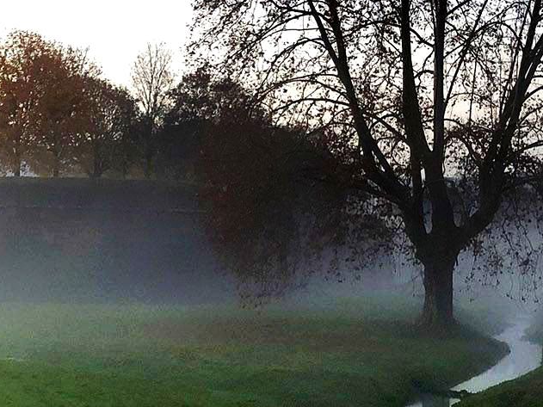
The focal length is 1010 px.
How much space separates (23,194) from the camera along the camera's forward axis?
137ft

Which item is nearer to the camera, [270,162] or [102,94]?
[270,162]

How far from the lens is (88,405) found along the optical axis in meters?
14.3

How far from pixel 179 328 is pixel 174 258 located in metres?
18.2

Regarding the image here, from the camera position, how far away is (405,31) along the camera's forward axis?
22898 mm

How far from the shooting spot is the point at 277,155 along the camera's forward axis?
913 inches

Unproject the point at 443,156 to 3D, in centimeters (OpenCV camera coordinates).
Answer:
(373, -107, 2347)

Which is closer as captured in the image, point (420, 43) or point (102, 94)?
point (420, 43)

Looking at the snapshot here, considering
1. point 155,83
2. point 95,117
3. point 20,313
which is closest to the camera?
point 20,313

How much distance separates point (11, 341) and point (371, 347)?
314 inches

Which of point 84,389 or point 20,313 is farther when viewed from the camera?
point 20,313

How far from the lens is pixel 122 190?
42642 millimetres

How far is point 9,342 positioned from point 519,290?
112 ft

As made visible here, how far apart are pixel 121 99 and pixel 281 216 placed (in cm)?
3792

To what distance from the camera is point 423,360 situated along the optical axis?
21.7 metres

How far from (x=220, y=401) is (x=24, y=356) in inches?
233

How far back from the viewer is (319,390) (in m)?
17.5

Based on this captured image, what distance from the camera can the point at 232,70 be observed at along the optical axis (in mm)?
23633

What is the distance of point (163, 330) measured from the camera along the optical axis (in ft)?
82.8

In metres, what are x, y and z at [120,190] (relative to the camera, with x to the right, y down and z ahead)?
(-6.43, -0.53, 42.56)

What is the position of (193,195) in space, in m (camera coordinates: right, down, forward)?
(-3.42, -0.32, 43.85)

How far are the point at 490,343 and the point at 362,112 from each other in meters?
6.98

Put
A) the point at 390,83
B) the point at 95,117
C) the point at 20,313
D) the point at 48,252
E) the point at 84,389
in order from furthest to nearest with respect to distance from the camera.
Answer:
the point at 95,117
the point at 48,252
the point at 20,313
the point at 390,83
the point at 84,389
